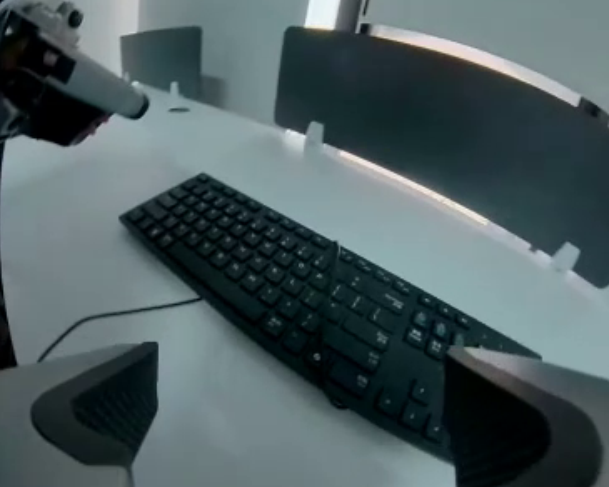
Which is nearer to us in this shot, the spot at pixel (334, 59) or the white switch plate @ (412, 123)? This image doesn't seem to have a white switch plate in it.
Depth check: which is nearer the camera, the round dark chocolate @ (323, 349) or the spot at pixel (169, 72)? No round dark chocolate in view, so I can't say.
